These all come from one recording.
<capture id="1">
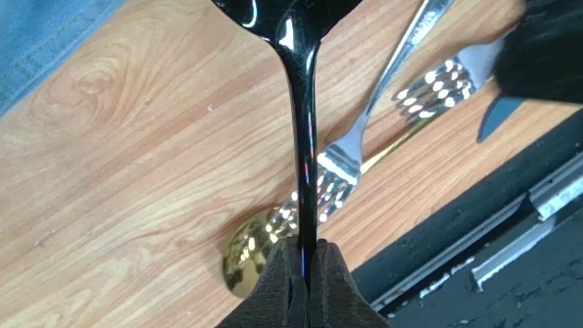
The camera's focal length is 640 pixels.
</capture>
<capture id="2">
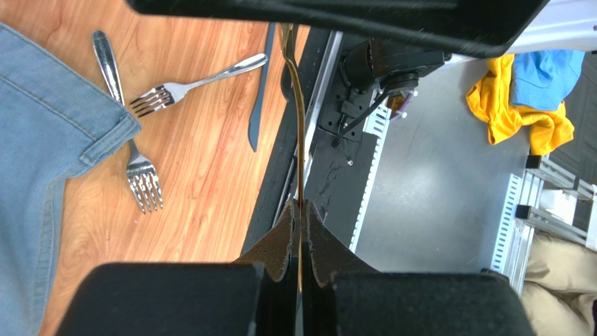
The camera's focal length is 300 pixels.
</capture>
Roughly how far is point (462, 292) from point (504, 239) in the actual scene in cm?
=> roughly 71.5 cm
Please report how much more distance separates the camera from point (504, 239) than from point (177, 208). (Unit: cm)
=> roughly 26.6 cm
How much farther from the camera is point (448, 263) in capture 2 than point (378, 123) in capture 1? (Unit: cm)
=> 19.8 cm
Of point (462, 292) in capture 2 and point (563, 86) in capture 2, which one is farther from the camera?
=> point (563, 86) in capture 2
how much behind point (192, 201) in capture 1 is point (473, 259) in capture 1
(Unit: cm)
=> roughly 5.2 cm
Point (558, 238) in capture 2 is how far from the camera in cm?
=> roughly 68.9 cm
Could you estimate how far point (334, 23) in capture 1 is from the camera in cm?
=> roughly 11.3 cm
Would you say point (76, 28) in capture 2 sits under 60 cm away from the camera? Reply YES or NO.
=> YES
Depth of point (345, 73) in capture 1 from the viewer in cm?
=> roughly 33.3 cm
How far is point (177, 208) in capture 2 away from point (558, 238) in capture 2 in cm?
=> roughly 81.4 cm
